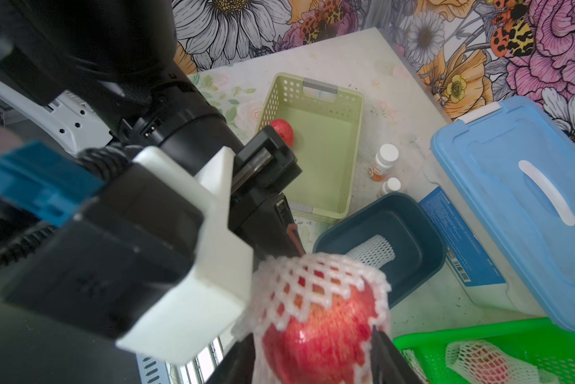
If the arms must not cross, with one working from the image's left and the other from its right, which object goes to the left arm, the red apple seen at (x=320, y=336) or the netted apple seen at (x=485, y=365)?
the red apple
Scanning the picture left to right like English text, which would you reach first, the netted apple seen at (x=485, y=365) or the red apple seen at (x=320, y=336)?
the red apple
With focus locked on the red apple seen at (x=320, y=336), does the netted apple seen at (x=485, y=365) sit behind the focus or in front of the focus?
behind the focus
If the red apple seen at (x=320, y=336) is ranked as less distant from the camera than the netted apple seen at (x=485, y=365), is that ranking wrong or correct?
correct
